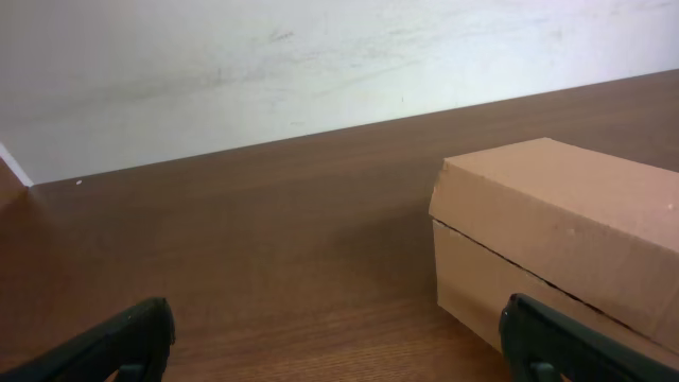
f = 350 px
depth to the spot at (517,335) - 8.7 centimeters
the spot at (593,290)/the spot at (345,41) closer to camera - the spot at (593,290)
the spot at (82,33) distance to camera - 51.0 centimeters
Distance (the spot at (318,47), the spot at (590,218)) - 48.5 centimeters
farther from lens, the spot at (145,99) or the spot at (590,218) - the spot at (145,99)
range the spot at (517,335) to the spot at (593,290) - 10.4 centimeters
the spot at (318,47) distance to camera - 55.0 centimeters
